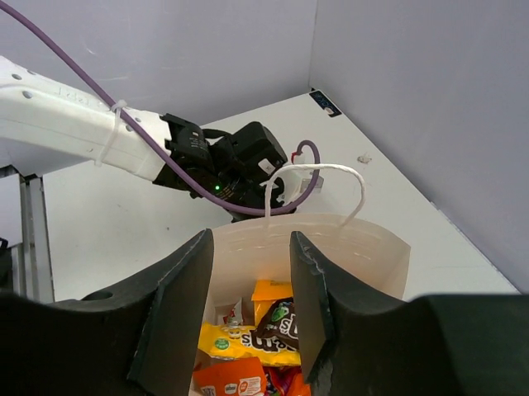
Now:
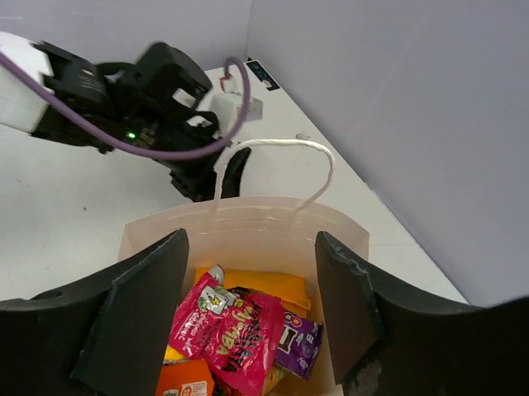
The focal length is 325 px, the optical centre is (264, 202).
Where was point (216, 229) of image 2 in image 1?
[271, 243]
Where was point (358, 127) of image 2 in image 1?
[421, 147]
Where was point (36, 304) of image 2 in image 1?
on the gripper
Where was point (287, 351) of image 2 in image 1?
hidden
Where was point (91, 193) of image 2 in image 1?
[173, 215]
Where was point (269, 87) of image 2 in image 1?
[330, 114]
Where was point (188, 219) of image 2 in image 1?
[244, 233]
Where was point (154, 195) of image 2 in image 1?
[225, 217]
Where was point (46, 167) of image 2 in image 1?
[140, 194]
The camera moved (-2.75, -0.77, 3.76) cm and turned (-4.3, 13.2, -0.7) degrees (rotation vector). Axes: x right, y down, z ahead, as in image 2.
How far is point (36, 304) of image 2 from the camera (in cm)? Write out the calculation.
Match in image 1: it moves with the camera, so can't triangulate
Estimated depth ≈ 6.3 cm
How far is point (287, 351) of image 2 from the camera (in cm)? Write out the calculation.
Match in image 1: hidden, so can't triangulate
Estimated depth ≈ 30.4 cm
